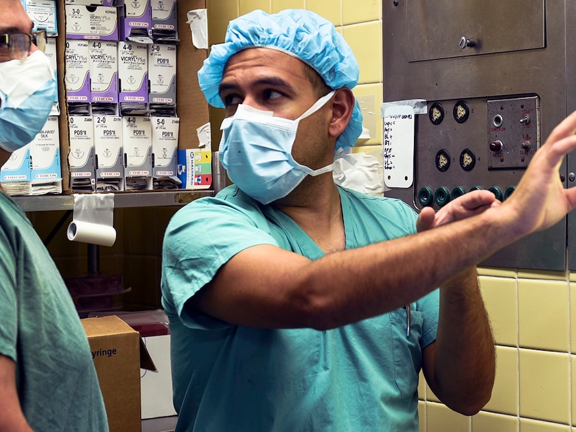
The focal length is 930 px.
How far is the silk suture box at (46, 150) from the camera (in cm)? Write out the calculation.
Edge pixels: (49, 116), (52, 193)
Actual size: about 21.9 cm
Size in the image = sqrt((52 - 49)^2 + (193 - 116)^2) = 77 px
Distance = focal length * actual size / size in the image = 930 * 21.9 / 77 = 264.5 cm
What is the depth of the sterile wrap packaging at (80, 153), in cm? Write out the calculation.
Edge pixels: (80, 115), (82, 191)
Actual size: about 21.9 cm
Size in the image = sqrt((82 - 80)^2 + (191 - 115)^2) = 76 px
Distance = focal length * actual size / size in the image = 930 * 21.9 / 76 = 268.0 cm
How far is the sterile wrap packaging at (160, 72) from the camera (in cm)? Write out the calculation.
Edge pixels: (162, 43), (162, 107)
Actual size: about 19.4 cm
Size in the image = 107 - 43 = 64 px
Distance = focal length * actual size / size in the image = 930 * 19.4 / 64 = 281.9 cm
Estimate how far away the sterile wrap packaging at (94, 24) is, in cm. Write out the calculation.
Edge pixels: (65, 21), (118, 23)
Actual size: about 15.1 cm
Size in the image = sqrt((118 - 65)^2 + (23 - 21)^2) = 53 px
Distance = focal length * actual size / size in the image = 930 * 15.1 / 53 = 265.0 cm
